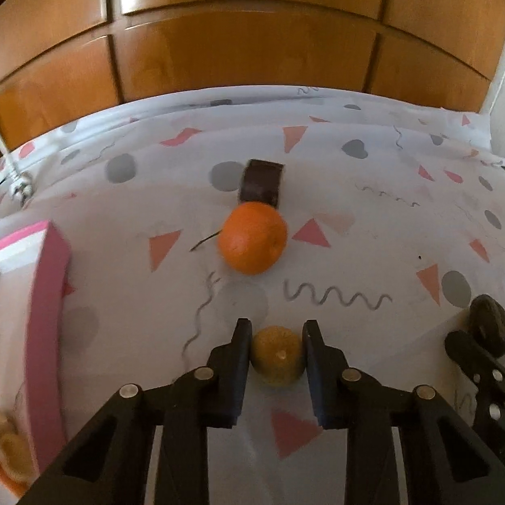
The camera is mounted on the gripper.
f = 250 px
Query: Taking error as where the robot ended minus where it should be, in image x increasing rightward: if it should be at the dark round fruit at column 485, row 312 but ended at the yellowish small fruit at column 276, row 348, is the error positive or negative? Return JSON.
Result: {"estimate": "negative"}
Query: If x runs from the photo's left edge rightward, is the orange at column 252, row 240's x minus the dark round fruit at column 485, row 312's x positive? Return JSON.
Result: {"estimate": "no"}
